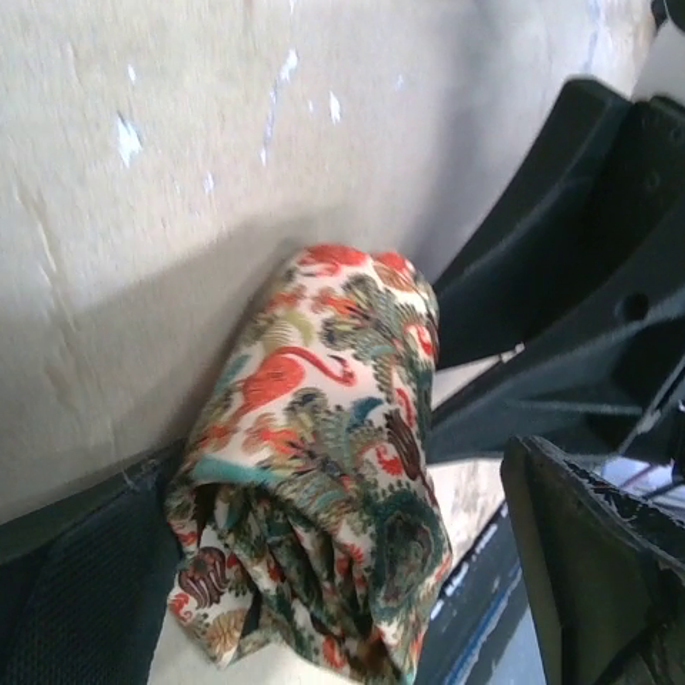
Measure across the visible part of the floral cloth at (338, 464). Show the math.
True size ≈ 5.3 cm
Endpoints: (180, 464), (425, 464)
Size in pixels = 425 - 180 = 245 px
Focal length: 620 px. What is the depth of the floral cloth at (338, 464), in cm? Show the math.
Distance from the camera = focal length * true size / size in pixels = 620 * 5.3 / 245 = 13.4 cm
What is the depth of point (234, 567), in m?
0.149
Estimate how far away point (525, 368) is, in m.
0.176
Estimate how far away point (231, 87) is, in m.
0.143
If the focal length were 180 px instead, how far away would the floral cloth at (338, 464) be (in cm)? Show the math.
Distance from the camera = focal length * true size / size in pixels = 180 * 5.3 / 245 = 3.9 cm
